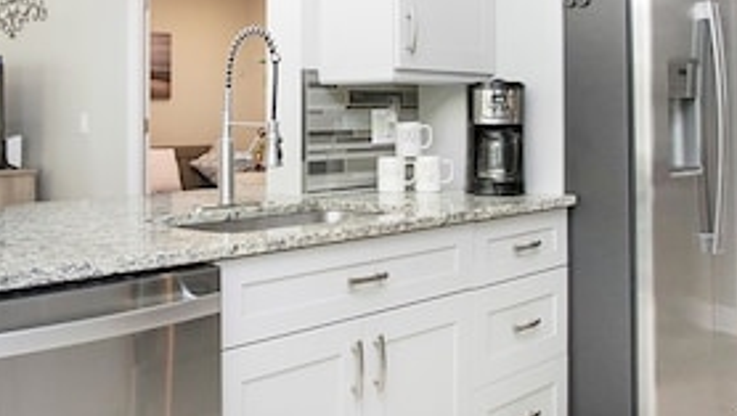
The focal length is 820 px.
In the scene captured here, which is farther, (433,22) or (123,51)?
(123,51)

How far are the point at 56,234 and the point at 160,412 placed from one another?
0.48m

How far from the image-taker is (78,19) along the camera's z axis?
4878mm

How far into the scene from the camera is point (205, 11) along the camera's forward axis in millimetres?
7941

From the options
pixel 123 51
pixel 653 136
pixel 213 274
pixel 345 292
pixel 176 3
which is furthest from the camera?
pixel 176 3

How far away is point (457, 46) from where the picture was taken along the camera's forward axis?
2.78 m

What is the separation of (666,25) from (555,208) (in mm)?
675

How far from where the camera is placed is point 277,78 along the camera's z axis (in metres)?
2.58

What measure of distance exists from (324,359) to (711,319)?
1.60 metres

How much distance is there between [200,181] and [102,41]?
2.69m

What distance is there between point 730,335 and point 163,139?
578 cm

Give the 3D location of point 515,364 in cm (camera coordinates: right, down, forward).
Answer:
(43, 46, 260)

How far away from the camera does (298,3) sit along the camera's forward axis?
8.88ft

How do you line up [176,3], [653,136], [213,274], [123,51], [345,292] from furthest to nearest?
[176,3] → [123,51] → [653,136] → [345,292] → [213,274]

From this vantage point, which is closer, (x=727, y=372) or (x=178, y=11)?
(x=727, y=372)

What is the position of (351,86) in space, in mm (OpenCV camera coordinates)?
(-68, -438, 2894)

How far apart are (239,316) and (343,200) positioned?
34.6 inches

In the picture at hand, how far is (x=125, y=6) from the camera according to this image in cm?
460

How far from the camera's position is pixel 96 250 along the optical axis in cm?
162

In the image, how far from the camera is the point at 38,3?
5226mm

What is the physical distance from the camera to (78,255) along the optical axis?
155cm

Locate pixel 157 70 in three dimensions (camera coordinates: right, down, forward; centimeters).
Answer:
(-202, -132, 755)

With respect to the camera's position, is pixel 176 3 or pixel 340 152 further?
pixel 176 3
